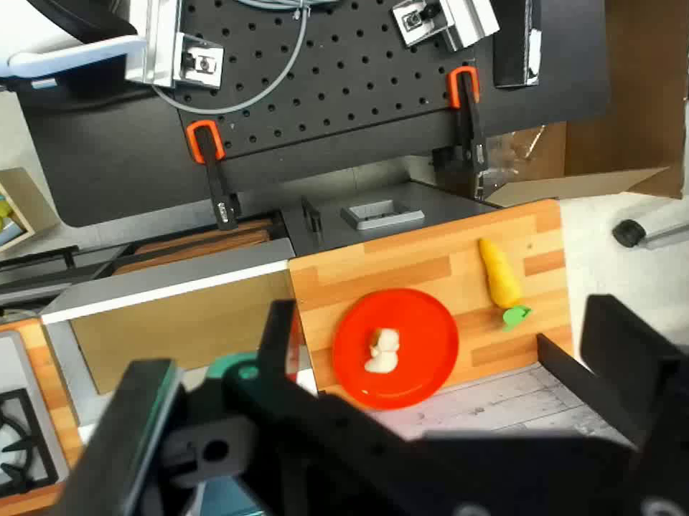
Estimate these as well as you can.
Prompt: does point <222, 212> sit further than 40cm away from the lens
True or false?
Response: true

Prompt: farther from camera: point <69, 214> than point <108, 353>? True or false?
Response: false

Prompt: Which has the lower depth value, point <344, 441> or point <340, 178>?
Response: point <344, 441>

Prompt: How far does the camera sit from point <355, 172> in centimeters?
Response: 125.5cm

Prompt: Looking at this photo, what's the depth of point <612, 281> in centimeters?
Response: 140.1cm

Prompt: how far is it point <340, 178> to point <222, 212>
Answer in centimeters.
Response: 75.5cm

